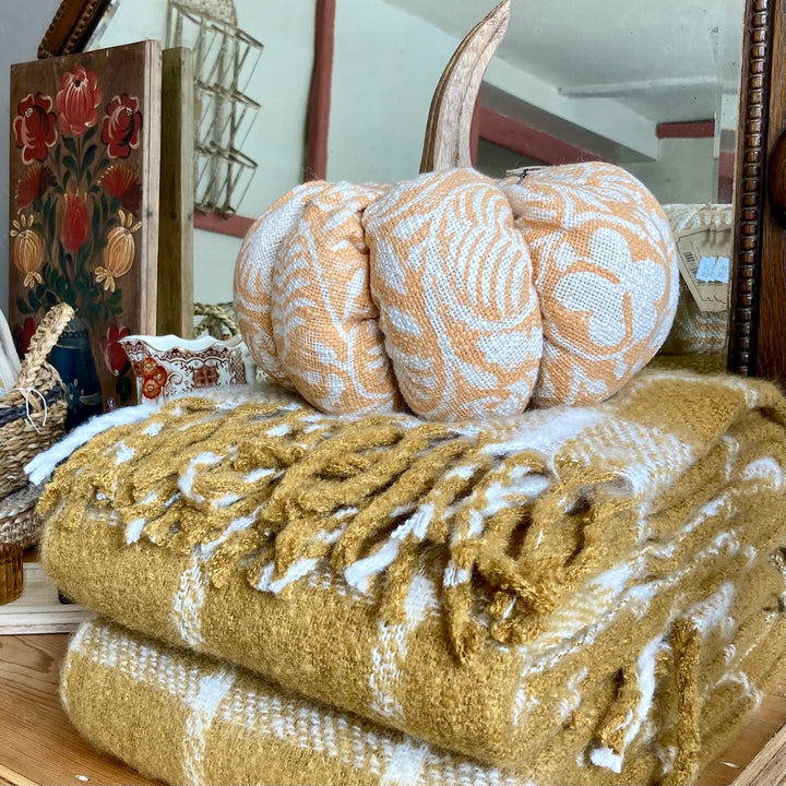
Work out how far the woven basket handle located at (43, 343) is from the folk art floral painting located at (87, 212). 19.2 centimetres
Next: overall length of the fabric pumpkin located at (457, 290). 23.3 centimetres
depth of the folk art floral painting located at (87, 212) 109.1 centimetres
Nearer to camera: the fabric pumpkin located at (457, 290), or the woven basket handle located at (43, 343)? the fabric pumpkin
